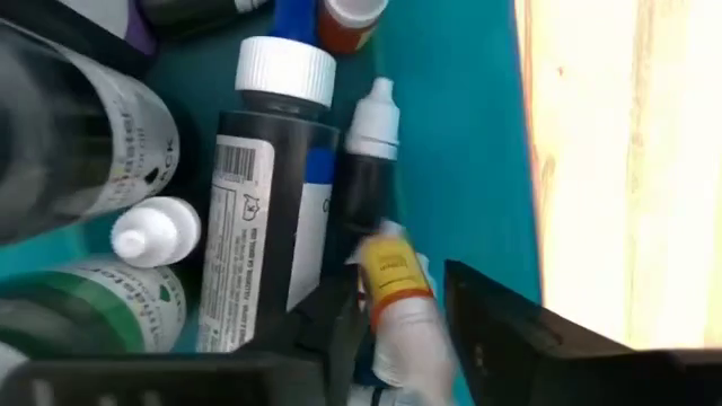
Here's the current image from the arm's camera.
Say whether the arm needs to shift left or right to align with the white dropper-tipped bottle located at (156,230).
Left.
By how much, and which way, is the food coloring located at (389,276) off to the side of the gripper?
3 millimetres left.
To point directly at the white dropper-tipped bottle located at (156,230), which way does the arm need to shift in the wrist camera view, upward or downward?
Up.
